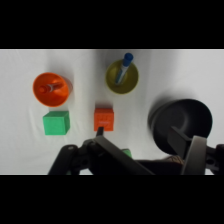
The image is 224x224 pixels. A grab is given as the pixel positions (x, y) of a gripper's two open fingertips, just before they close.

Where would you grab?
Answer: [[27, 83], [68, 101]]

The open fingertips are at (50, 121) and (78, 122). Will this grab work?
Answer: No

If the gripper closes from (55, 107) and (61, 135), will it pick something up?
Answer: Yes

